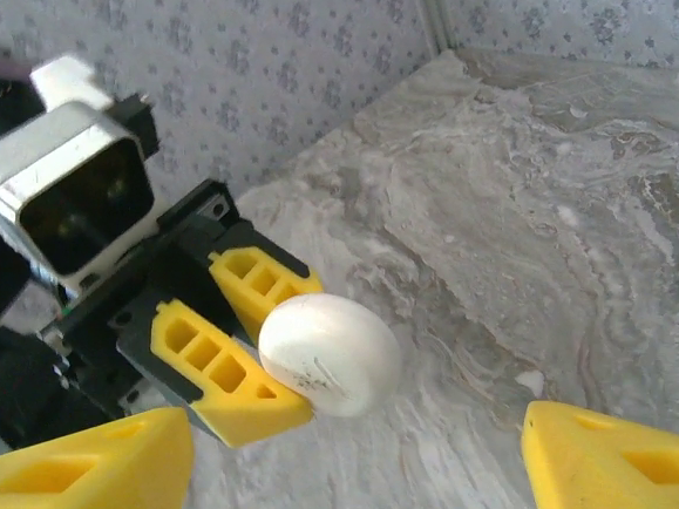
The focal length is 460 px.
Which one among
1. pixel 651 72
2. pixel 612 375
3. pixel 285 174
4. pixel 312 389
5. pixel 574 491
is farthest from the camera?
pixel 285 174

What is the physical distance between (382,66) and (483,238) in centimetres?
47.3

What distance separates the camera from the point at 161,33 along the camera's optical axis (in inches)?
24.21

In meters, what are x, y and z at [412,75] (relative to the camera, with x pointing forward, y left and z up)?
(0.779, -0.125, 0.307)

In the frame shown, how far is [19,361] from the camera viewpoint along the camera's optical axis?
1.306ft

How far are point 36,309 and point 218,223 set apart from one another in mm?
620

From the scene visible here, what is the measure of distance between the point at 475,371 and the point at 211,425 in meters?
0.253

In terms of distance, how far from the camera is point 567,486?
0.076 meters

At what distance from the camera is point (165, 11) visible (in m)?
0.608

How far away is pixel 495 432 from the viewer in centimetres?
31.8

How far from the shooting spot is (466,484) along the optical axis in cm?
30.3

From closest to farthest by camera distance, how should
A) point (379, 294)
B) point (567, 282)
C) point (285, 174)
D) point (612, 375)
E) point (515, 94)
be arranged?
point (612, 375)
point (567, 282)
point (379, 294)
point (515, 94)
point (285, 174)

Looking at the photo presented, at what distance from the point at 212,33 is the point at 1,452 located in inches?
21.74

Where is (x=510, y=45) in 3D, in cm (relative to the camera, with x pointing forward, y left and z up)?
(70.1, -26.7, 32.7)

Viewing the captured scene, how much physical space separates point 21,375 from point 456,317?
37.8cm

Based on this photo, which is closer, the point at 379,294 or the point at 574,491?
the point at 574,491

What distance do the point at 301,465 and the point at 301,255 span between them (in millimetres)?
252

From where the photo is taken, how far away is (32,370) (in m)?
0.405

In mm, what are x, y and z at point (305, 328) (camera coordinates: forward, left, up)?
(133, 10, -22)

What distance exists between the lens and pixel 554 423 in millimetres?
80

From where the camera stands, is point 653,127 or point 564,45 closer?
point 653,127

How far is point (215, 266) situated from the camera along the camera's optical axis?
0.186 meters

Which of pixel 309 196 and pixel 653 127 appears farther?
pixel 309 196
